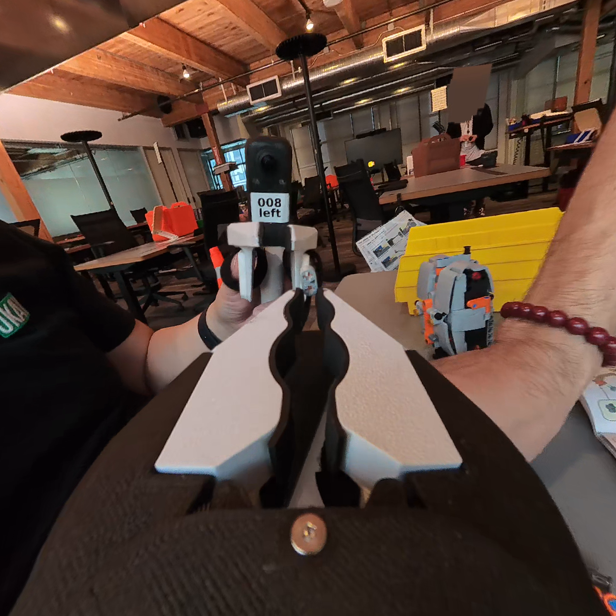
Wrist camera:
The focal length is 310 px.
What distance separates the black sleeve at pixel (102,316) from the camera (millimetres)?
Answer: 385 mm
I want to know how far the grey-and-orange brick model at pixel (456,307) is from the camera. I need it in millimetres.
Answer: 321 mm
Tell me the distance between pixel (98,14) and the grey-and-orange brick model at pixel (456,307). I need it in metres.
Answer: 4.013 m
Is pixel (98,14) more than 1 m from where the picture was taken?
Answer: yes
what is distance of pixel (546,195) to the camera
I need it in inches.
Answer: 194.9 in
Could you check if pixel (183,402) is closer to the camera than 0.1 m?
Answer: yes
